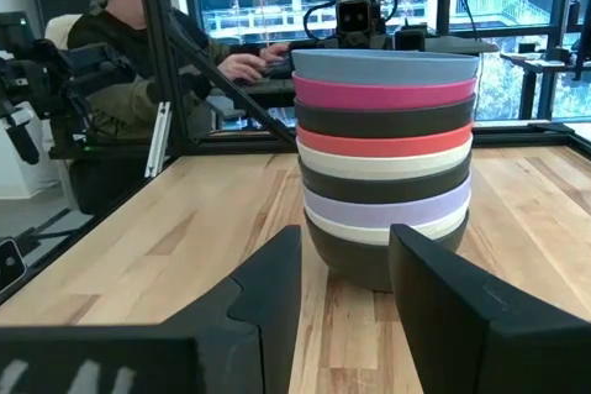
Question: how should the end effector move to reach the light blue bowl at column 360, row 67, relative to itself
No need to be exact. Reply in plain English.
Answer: I'd say 0.02m to the right, 0.03m up and 0.18m forward.

